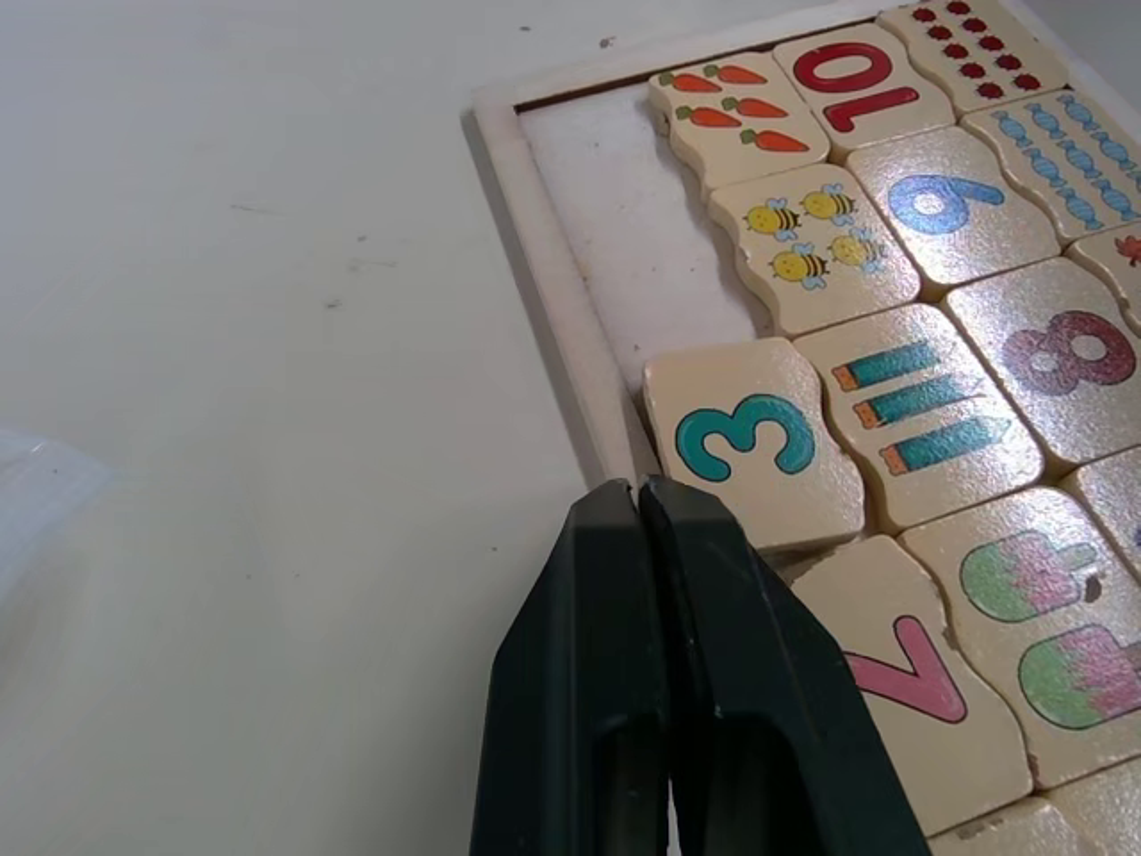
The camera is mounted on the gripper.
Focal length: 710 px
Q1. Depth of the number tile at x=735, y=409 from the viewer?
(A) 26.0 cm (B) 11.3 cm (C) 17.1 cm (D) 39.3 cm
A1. B

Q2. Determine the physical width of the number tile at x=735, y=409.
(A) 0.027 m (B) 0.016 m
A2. A

